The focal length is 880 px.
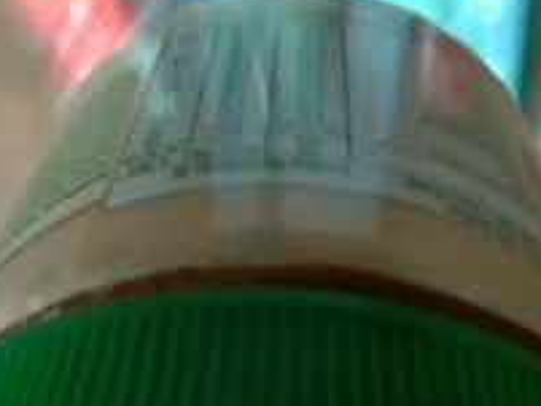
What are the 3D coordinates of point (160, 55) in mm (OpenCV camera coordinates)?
(-12, -17, 97)

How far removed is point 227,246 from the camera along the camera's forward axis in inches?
2.79

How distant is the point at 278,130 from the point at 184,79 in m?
0.01

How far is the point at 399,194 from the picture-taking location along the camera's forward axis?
7.7 centimetres

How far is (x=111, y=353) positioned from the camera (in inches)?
2.57

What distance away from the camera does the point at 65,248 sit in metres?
0.08

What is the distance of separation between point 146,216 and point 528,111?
182 millimetres

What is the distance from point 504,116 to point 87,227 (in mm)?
50

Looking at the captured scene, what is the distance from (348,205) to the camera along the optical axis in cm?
7.5

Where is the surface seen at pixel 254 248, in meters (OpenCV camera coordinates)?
(-0.001, 0.004, 0.070)

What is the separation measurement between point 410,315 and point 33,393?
0.094 ft

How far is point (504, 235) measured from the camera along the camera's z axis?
8.0cm

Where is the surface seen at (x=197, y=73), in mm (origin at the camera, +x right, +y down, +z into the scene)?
(-8, -14, 91)

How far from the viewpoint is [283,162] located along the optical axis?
0.08 meters

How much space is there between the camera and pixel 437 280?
0.232 ft

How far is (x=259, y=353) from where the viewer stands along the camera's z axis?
63 millimetres
